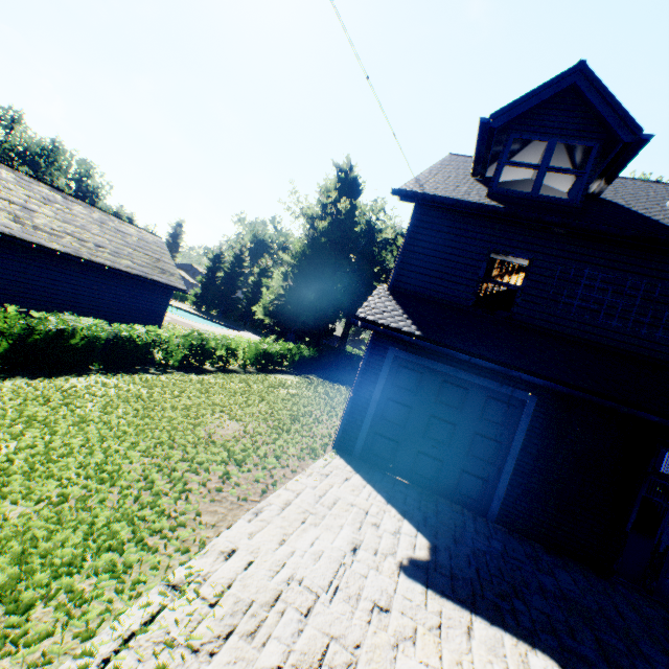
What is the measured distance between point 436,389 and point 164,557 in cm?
640

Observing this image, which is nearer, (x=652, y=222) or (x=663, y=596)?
(x=663, y=596)

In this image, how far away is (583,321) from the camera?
24.2 feet

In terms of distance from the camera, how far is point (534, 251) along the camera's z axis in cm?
782

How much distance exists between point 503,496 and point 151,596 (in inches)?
280

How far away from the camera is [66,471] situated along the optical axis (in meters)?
4.99

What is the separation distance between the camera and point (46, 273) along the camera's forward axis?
12.0m

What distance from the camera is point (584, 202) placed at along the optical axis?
344 inches

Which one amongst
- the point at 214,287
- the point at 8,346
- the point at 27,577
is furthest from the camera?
the point at 214,287

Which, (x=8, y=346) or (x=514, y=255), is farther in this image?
(x=8, y=346)

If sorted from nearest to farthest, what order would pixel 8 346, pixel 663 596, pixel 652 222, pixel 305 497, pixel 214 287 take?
pixel 305 497 < pixel 663 596 < pixel 652 222 < pixel 8 346 < pixel 214 287

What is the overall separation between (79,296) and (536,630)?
1652cm

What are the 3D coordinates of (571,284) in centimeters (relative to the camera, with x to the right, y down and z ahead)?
(533, -112, 753)

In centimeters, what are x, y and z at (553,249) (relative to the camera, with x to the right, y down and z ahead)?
(505, -196, 771)

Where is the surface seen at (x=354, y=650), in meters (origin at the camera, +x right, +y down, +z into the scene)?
(0.20, 3.12, 3.30)

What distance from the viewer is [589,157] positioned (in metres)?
8.41

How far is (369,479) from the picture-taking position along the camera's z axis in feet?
24.8

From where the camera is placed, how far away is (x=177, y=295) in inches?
2484

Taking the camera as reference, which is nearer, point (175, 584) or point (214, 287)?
point (175, 584)

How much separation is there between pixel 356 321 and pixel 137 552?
536cm

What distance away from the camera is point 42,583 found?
9.91 feet

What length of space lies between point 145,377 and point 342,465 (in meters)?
7.88

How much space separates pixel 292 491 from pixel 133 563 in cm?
288
